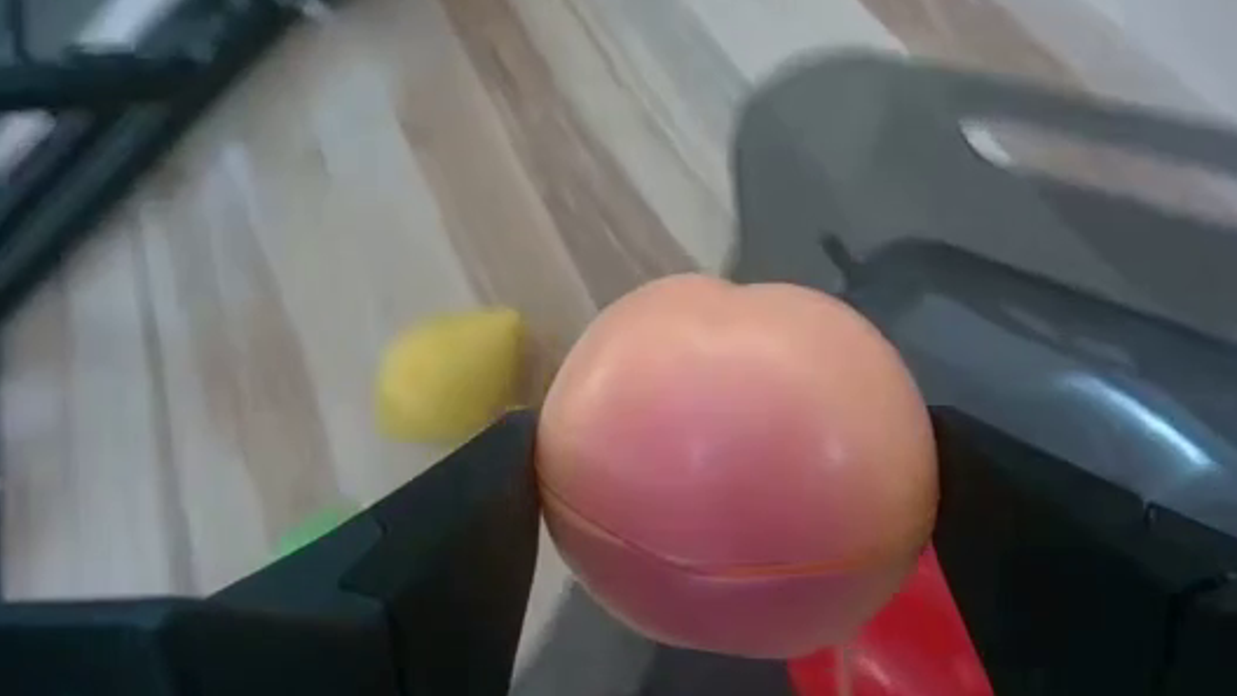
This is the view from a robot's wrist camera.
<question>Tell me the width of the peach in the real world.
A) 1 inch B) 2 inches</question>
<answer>B</answer>
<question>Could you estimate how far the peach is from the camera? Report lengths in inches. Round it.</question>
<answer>3 inches</answer>
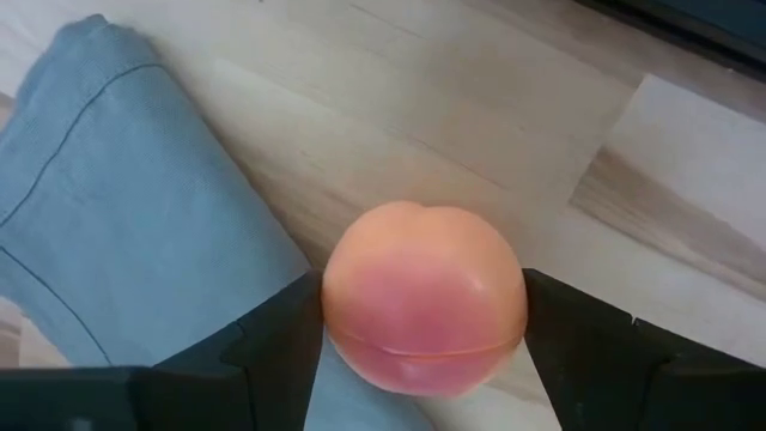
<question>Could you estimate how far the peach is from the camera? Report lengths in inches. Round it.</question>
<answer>3 inches</answer>
